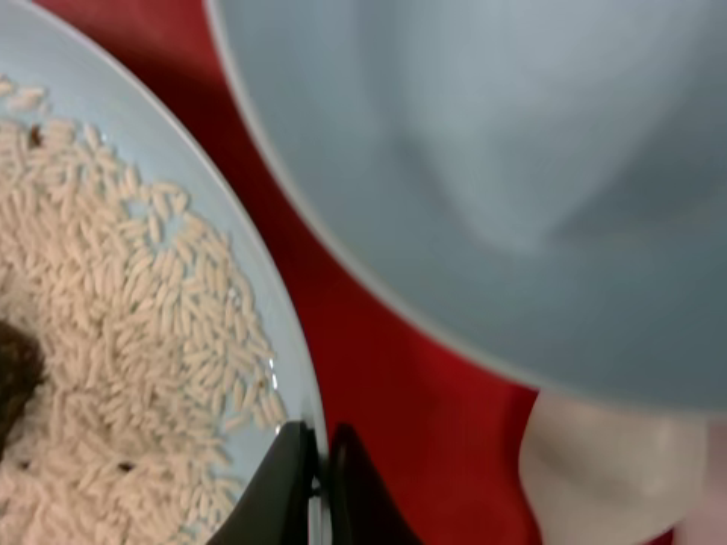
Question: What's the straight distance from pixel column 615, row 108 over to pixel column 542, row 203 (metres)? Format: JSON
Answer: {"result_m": 0.022}

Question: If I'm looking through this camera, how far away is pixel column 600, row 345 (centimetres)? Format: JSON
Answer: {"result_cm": 7.3}

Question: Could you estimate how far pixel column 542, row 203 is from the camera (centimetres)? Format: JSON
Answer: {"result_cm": 10.1}

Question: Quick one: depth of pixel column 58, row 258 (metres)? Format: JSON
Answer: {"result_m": 0.105}

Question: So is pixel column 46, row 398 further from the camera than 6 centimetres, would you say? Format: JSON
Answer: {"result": true}

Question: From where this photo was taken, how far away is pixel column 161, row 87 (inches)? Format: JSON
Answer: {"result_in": 3.9}

